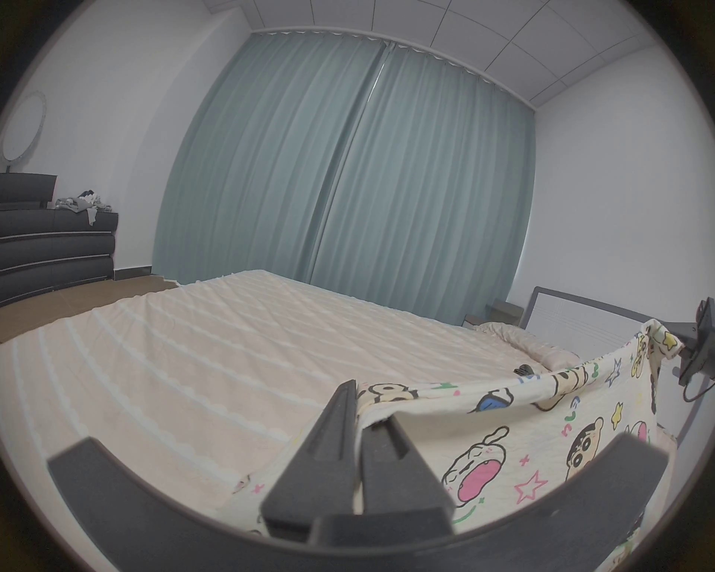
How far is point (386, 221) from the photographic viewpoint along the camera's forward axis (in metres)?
1.34

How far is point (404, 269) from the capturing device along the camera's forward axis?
54.79 inches

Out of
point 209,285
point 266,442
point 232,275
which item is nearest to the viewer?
point 266,442

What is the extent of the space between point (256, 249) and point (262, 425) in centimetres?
135.4

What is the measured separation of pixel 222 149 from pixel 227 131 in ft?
0.59

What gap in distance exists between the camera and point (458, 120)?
1215 millimetres

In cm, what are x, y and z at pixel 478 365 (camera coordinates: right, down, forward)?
(43.5, 28.7, 58.9)

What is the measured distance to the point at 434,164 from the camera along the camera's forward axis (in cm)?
127.9

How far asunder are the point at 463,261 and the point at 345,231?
94.7 cm

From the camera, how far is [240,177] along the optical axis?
4.039 ft

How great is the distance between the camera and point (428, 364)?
1.724 feet

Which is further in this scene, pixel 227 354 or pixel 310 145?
pixel 310 145

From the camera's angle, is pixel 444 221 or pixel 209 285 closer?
pixel 209 285

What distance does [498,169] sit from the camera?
4.269 ft

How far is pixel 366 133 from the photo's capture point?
1224 millimetres

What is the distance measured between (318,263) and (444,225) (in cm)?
98.2

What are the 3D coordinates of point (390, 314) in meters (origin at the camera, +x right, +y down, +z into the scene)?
(0.175, 0.147, 0.980)

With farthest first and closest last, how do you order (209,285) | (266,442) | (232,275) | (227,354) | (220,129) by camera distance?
(220,129)
(232,275)
(209,285)
(227,354)
(266,442)

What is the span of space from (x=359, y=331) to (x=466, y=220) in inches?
51.10

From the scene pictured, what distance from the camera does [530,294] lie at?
4.098ft

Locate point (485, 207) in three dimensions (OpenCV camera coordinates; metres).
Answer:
(1.057, -0.640, 1.342)

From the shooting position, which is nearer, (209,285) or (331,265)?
(209,285)

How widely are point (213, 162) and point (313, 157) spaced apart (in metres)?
0.87
